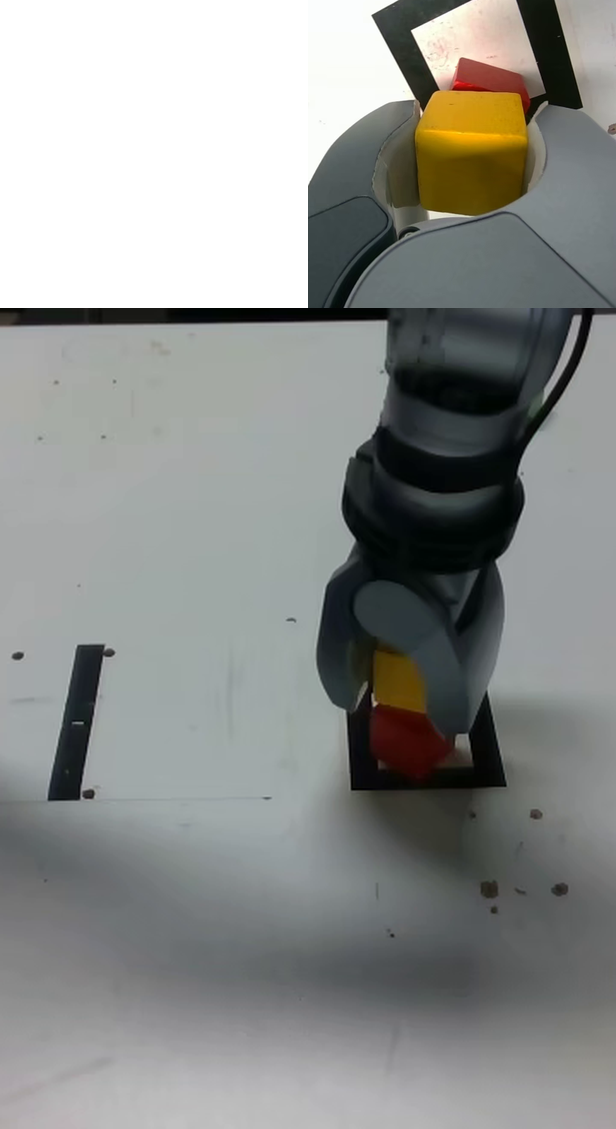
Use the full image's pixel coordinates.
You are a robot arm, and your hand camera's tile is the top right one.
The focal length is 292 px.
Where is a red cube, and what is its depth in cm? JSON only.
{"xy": [492, 80], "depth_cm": 16.1}
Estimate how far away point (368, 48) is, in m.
0.187
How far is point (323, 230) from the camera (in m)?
0.068
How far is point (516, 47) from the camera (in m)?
0.171
